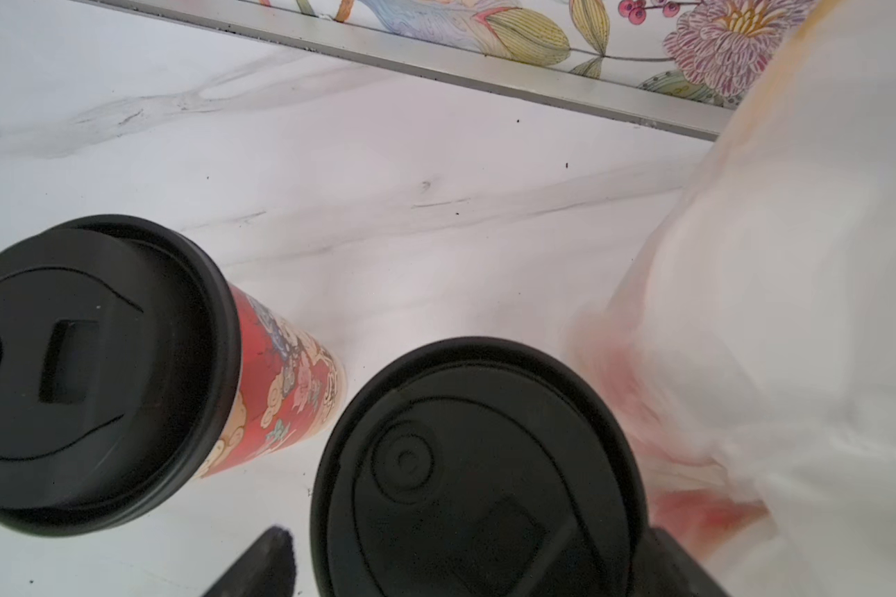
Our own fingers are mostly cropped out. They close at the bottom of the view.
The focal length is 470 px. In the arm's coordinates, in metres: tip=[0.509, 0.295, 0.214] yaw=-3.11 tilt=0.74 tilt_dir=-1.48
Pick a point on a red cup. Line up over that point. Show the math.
Red cup: at (474, 528)
Spot straight below the gripper: (468, 543)
Gap right in the image ≈ 0.001 m
Gap up in the image ≈ 0.004 m
Image right, in the arm's axes = (cos(yaw), sin(yaw)) = (cos(-3.11), sin(-3.11)) = (-1.000, -0.032)
Image up, in the arm's axes = (-sin(yaw), cos(yaw)) = (0.032, -1.000)
Move = gap right × image right + gap up × image up = 0.001 × (-1.000, -0.032) + 0.004 × (0.032, -1.000) = (-0.001, -0.004) m
Target = tip + move = (0.509, 0.295) + (-0.001, -0.004) = (0.508, 0.291) m
Distance to move = √((-0.001)² + (-0.004)²) = 0.004 m
Lined up before moving (within 0.02 m)? 0.004 < 0.02, so yes
